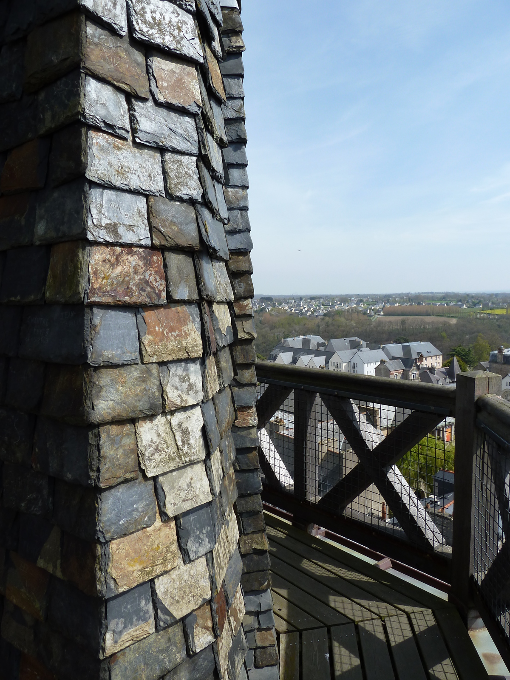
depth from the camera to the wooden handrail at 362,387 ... 233 centimetres.
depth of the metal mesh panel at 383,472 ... 228 centimetres.
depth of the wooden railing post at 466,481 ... 199 centimetres.
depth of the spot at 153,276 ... 112 centimetres.
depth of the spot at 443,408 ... 206 centimetres.
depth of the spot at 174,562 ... 113 centimetres.
